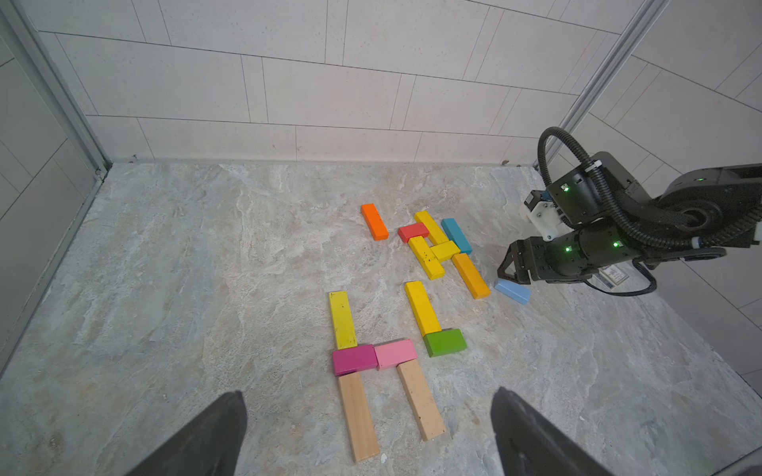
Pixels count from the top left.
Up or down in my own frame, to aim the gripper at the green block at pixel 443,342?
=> Go down.
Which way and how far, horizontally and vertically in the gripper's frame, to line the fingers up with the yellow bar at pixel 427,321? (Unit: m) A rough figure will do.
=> The gripper should go 0.09 m to the right and 0.19 m down.
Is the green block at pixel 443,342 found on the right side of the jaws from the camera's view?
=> Yes
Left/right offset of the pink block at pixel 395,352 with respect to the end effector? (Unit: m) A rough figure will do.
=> Best guess: 0.04 m to the right.
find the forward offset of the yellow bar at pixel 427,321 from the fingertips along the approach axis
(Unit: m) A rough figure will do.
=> Estimated 0.26 m.
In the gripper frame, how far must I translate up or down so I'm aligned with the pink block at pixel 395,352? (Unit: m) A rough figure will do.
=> Shift 0.20 m down.
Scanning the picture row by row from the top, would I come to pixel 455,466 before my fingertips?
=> No.
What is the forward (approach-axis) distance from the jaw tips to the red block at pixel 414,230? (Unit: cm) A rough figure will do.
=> The red block at pixel 414,230 is 42 cm ahead.
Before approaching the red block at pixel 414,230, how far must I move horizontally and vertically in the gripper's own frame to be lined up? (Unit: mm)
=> Aligning the claw with the red block at pixel 414,230 in the gripper frame takes 87 mm to the right and 119 mm down.
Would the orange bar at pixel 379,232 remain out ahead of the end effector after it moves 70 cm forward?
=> No
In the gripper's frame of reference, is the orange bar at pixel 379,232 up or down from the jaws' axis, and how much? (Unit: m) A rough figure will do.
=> The up/down move of the end effector in its own frame that lines it up with the orange bar at pixel 379,232 is 0.11 m down.
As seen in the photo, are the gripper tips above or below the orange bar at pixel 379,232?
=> The gripper tips appear below the orange bar at pixel 379,232 in the photo.
